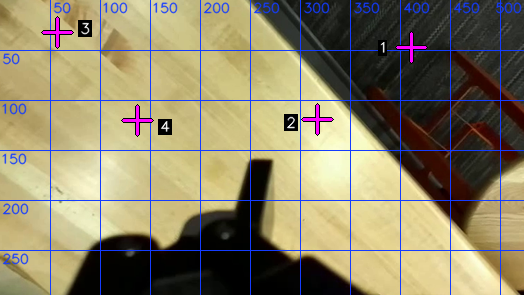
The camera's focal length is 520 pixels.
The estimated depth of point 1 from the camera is 1.500 metres.
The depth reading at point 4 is 0.515 metres.
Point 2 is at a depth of 0.524 metres.
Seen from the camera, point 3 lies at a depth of 0.477 metres.
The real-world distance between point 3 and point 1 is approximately 1.216 metres.
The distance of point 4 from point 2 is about 0.176 metres.
